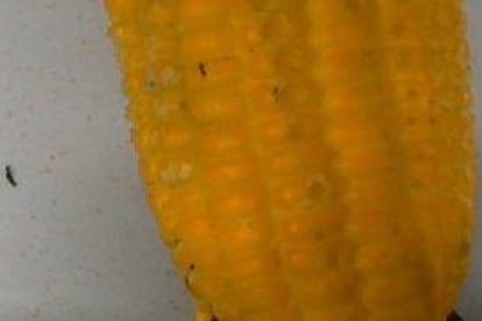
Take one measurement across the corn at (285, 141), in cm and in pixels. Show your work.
True size ≈ 4.3 cm
Opposite edges: (141, 162), (471, 115)
Apparent size = √((471 - 141)² + (162 - 115)²) = 333 px
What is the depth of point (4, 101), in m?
0.126
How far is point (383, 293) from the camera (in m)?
0.083
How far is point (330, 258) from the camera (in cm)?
8.2
